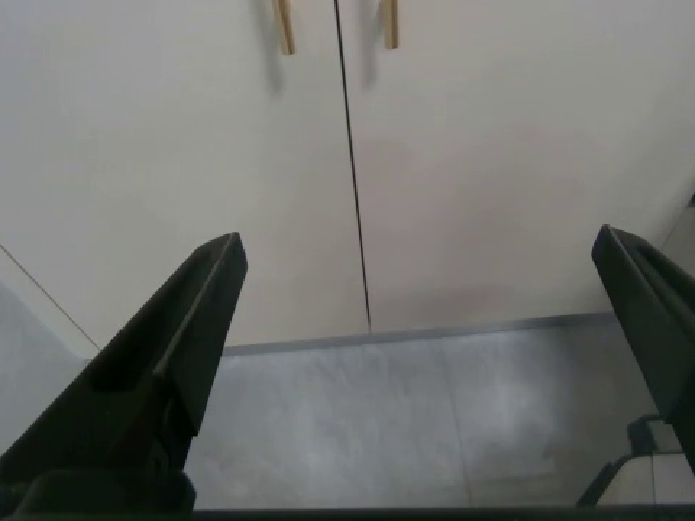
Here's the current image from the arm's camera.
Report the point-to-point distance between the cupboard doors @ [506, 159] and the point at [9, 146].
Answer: 44.2 centimeters.
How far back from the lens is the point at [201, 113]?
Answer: 40.2 centimeters.
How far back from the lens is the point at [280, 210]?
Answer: 48.9 centimeters.
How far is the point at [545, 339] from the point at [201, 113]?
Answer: 65.5 centimeters.
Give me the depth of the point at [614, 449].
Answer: 65.4 centimeters.
